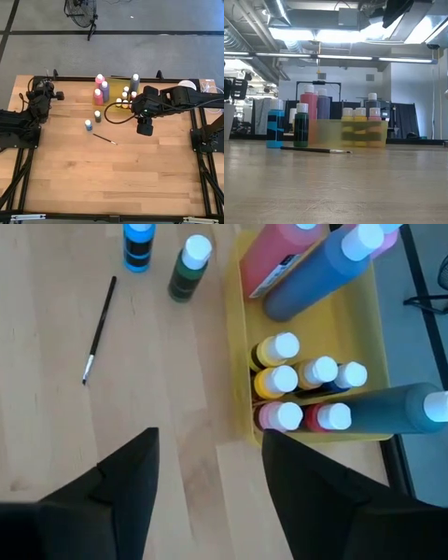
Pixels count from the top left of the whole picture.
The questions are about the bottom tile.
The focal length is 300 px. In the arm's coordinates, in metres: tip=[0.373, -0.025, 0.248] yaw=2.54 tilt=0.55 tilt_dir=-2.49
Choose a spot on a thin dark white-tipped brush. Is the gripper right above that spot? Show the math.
Thin dark white-tipped brush: pixel (99, 330)
Going straight down, the gripper lands at: (153, 440)
Error right in the image: about -0.068 m
Error up in the image: about 0.131 m
Image right, in the arm's axes = (cos(yaw), sin(yaw)) = (cos(2.54), sin(2.54)) = (-0.824, 0.566)
Image up, in the arm's axes = (-sin(yaw), cos(yaw)) = (-0.566, -0.824)
Move = error right * image right + error up * image up = -0.068 * (-0.824, 0.566) + 0.131 * (-0.566, -0.824) = (-0.018, -0.146) m
Goal = tip + move = (0.373, -0.025) + (-0.018, -0.146) = (0.355, -0.171) m
Length of the move = sqrt((-0.018)^2 + (-0.146)^2) = 0.147 m
Lined up (within 0.02 m)? 0.147 >= 0.02, so no
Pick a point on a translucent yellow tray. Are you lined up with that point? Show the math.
Translucent yellow tray: pixel (374, 317)
Going straight down, the gripper lands at: (153, 440)
Error right in the image: about 0.277 m
Error up in the image: about 0.158 m
Image right, in the arm's axes = (cos(yaw), sin(yaw)) = (cos(2.54), sin(2.54)) = (-0.824, 0.566)
Image up, in the arm's axes = (-sin(yaw), cos(yaw)) = (-0.566, -0.824)
Move = error right * image right + error up * image up = 0.277 * (-0.824, 0.566) + 0.158 * (-0.566, -0.824) = (-0.318, 0.027) m
Goal = tip + move = (0.373, -0.025) + (-0.318, 0.027) = (0.055, 0.002) m
Length of the move = sqrt((-0.318)^2 + 0.027^2) = 0.319 m
Lined up (within 0.02 m)? 0.319 >= 0.02, so no
